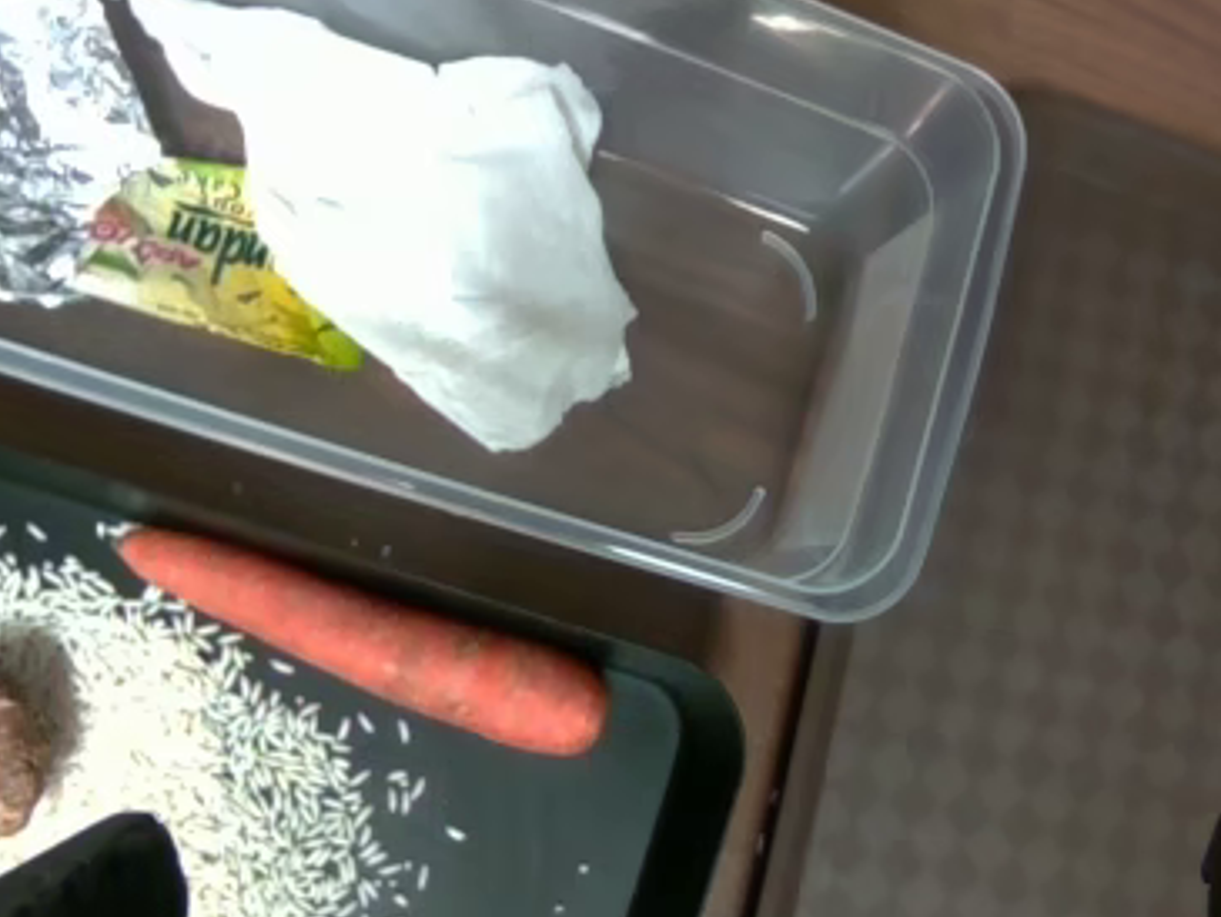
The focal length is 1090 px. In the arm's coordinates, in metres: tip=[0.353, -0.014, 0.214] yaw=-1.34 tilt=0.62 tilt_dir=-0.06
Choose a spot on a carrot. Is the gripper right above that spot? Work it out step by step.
Carrot: at (473, 677)
Where the gripper would land: (547, 703)
Error right in the image: about -0.020 m
Error up in the image: about 0.007 m
Image right, in the arm's axes = (cos(yaw), sin(yaw)) = (cos(-1.34), sin(-1.34)) = (0.229, -0.973)
Image up, in the arm's axes = (-sin(yaw), cos(yaw)) = (0.973, 0.229)
Move = error right * image right + error up * image up = -0.020 * (0.229, -0.973) + 0.007 * (0.973, 0.229) = (0.002, 0.021) m
New position = tip + move = (0.353, -0.014) + (0.002, 0.021) = (0.355, 0.007) m
Length of the move = sqrt(0.002^2 + 0.021^2) = 0.021 m
Lined up (within 0.02 m)? 0.021 >= 0.02, so no
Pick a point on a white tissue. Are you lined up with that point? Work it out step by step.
White tissue: at (429, 215)
Where the gripper would land: (547, 703)
Error right in the image: about -0.036 m
Error up in the image: about 0.129 m
Image right, in the arm's axes = (cos(yaw), sin(yaw)) = (cos(-1.34), sin(-1.34)) = (0.229, -0.973)
Image up, in the arm's axes = (-sin(yaw), cos(yaw)) = (0.973, 0.229)
Move = error right * image right + error up * image up = -0.036 * (0.229, -0.973) + 0.129 * (0.973, 0.229) = (0.117, 0.065) m
New position = tip + move = (0.353, -0.014) + (0.117, 0.065) = (0.470, 0.051) m
Length of the move = sqrt(0.117^2 + 0.065^2) = 0.134 m
Lined up (within 0.02 m)? 0.134 >= 0.02, so no
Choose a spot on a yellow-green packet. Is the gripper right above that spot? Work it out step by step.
Yellow-green packet: at (175, 262)
Where the gripper would land: (547, 703)
Error right in the image: about -0.102 m
Error up in the image: about 0.115 m
Image right, in the arm's axes = (cos(yaw), sin(yaw)) = (cos(-1.34), sin(-1.34)) = (0.229, -0.973)
Image up, in the arm's axes = (-sin(yaw), cos(yaw)) = (0.973, 0.229)
Move = error right * image right + error up * image up = -0.102 * (0.229, -0.973) + 0.115 * (0.973, 0.229) = (0.089, 0.126) m
New position = tip + move = (0.353, -0.014) + (0.089, 0.126) = (0.442, 0.112) m
Length of the move = sqrt(0.089^2 + 0.126^2) = 0.154 m
Lined up (within 0.02 m)? 0.154 >= 0.02, so no
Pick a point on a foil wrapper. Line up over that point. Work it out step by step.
Foil wrapper: at (11, 142)
Where the gripper would land: (547, 703)
Error right in the image: about -0.144 m
Error up in the image: about 0.144 m
Image right, in the arm's axes = (cos(yaw), sin(yaw)) = (cos(-1.34), sin(-1.34)) = (0.229, -0.973)
Image up, in the arm's axes = (-sin(yaw), cos(yaw)) = (0.973, 0.229)
Move = error right * image right + error up * image up = -0.144 * (0.229, -0.973) + 0.144 * (0.973, 0.229) = (0.107, 0.173) m
New position = tip + move = (0.353, -0.014) + (0.107, 0.173) = (0.460, 0.159) m
Length of the move = sqrt(0.107^2 + 0.173^2) = 0.203 m
Lined up before the move (within 0.02 m)? 0.203 >= 0.02, so no
